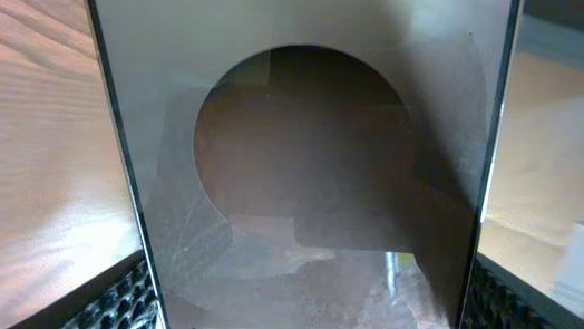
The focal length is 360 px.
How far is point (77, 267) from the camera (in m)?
0.380
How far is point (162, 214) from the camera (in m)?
0.083
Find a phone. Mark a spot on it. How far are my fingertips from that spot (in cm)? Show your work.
Where the fingertips would meet: at (305, 271), depth ≈ 9.5 cm
Phone: at (307, 166), depth ≈ 7.8 cm
Forward = object depth - fingertip depth = 7.8 - 9.5 = -1.7 cm
Right of the fingertips ≈ 0.0 cm
Down from the fingertips ≈ -2.9 cm
Straight-line distance = √(forward² + right² + down²) = √((-1.7)² + 0.0² + (-2.9)²) = 3.4 cm
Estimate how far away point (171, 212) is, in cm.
8.3
